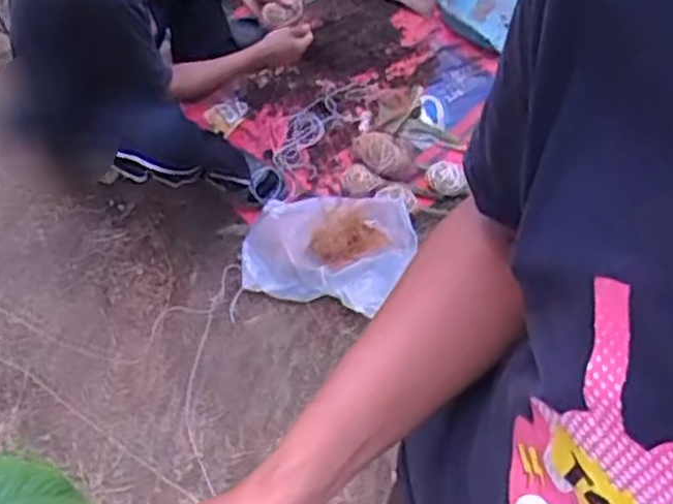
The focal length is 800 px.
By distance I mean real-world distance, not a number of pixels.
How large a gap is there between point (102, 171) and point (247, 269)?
388mm

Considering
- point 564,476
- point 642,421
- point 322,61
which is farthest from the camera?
point 322,61

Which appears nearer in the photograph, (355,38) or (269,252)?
(269,252)

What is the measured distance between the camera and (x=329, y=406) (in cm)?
49.4

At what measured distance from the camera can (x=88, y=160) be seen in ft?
5.317

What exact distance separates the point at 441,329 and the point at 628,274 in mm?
235

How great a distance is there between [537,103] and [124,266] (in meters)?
1.457

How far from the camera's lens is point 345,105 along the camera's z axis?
1.828 meters

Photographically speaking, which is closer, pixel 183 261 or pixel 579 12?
pixel 579 12

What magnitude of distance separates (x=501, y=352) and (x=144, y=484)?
1.108 metres

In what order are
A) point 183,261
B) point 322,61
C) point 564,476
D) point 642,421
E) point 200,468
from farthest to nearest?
point 322,61
point 183,261
point 200,468
point 564,476
point 642,421

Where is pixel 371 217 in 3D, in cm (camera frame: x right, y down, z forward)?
(6.9, -6.9, 159.0)

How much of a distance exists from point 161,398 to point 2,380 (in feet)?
1.052

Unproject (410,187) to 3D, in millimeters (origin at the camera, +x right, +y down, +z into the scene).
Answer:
(156, -136, 1690)

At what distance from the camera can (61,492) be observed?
31.28 inches

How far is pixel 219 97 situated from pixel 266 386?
2.191 feet

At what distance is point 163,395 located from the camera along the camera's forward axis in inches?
60.76

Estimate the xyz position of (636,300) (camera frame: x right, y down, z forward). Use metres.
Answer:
(0.101, 0.016, 0.271)

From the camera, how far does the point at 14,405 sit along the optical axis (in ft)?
5.053

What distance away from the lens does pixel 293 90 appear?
185.6 centimetres

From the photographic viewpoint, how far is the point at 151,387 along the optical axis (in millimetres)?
1554

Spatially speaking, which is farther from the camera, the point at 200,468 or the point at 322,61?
the point at 322,61

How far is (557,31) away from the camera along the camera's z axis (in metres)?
0.304
